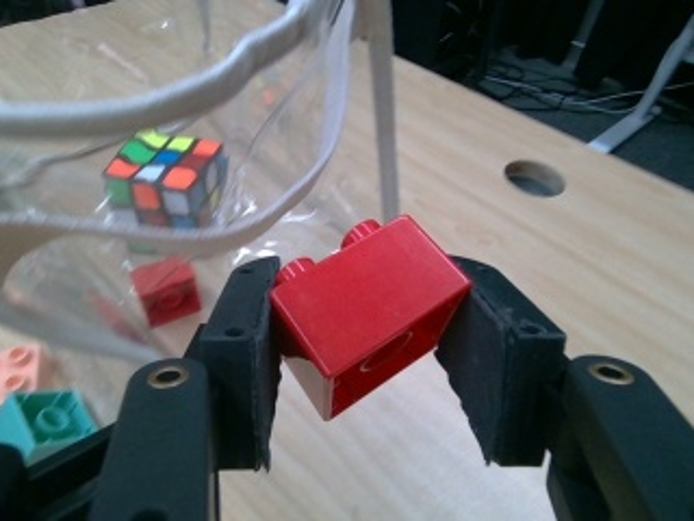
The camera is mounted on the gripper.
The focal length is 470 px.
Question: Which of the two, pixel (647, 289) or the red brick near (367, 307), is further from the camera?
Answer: pixel (647, 289)

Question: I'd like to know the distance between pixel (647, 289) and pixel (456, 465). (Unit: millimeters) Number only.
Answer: 192

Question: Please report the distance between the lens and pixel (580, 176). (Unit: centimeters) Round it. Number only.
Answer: 41

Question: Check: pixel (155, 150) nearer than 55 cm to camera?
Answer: Yes

